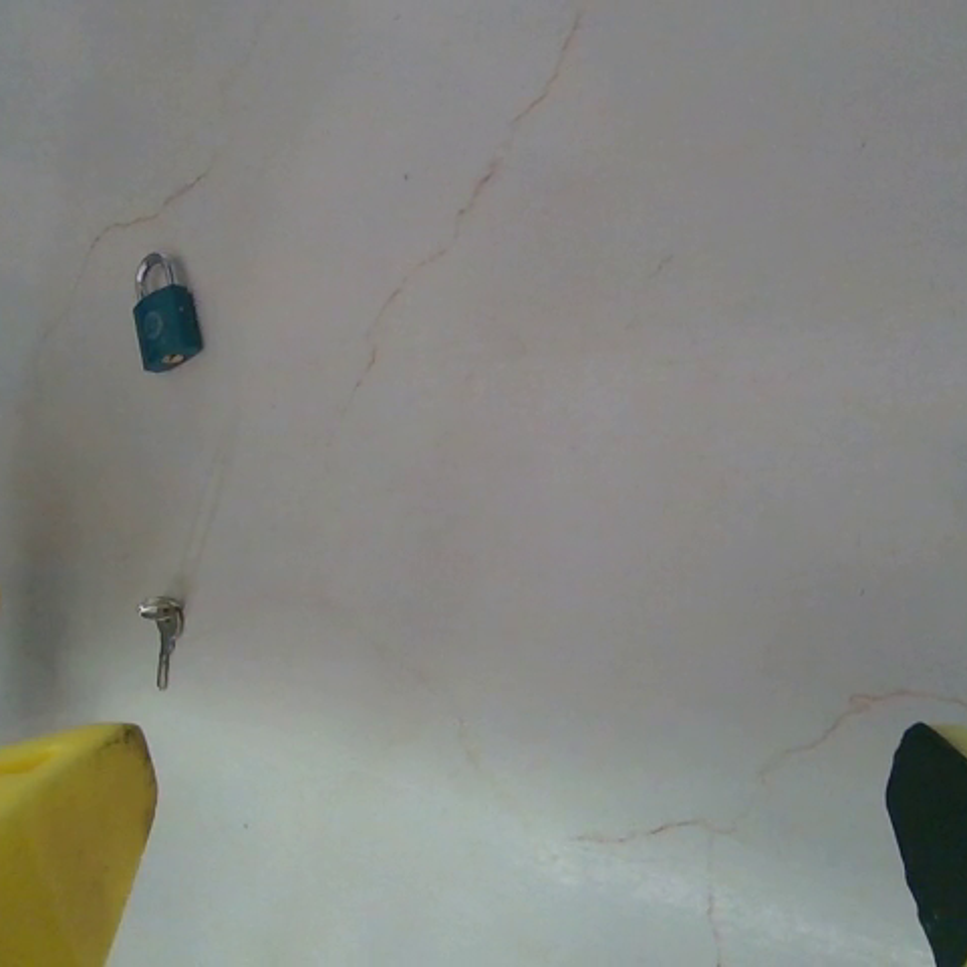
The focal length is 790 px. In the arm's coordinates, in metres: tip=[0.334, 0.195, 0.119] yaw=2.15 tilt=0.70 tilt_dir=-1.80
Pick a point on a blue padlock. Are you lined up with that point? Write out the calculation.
Blue padlock: at (170, 321)
Spot straight below the gripper: (751, 635)
Error right in the picture: about -0.201 m
Error up in the picture: about 0.094 m
Picture right, in the arm's axes = (cos(yaw), sin(yaw)) = (cos(2.15), sin(2.15)) = (-0.547, 0.837)
Picture up, in the arm's axes = (-sin(yaw), cos(yaw)) = (-0.837, -0.547)
Move = error right * picture right + error up * picture up = -0.201 * (-0.547, 0.837) + 0.094 * (-0.837, -0.547) = (0.031, -0.220) m
New position = tip + move = (0.334, 0.195) + (0.031, -0.220) = (0.365, -0.025) m
Distance to move = sqrt(0.031^2 + (-0.220)^2) = 0.222 m
Lined up (within 0.02 m)? 0.222 >= 0.02, so no
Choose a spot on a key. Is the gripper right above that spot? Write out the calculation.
Key: at (166, 629)
Spot straight below the gripper: (751, 635)
Error right in the picture: about -0.215 m
Error up in the picture: about -0.017 m
Picture right, in the arm's axes = (cos(yaw), sin(yaw)) = (cos(2.15), sin(2.15)) = (-0.547, 0.837)
Picture up, in the arm's axes = (-sin(yaw), cos(yaw)) = (-0.837, -0.547)
Move = error right * picture right + error up * picture up = -0.215 * (-0.547, 0.837) + (-0.017) * (-0.837, -0.547) = (0.132, -0.171) m
New position = tip + move = (0.334, 0.195) + (0.132, -0.171) = (0.466, 0.024) m
Distance to move = sqrt(0.132^2 + (-0.171)^2) = 0.216 m
Lined up (within 0.02 m)? 0.216 >= 0.02, so no
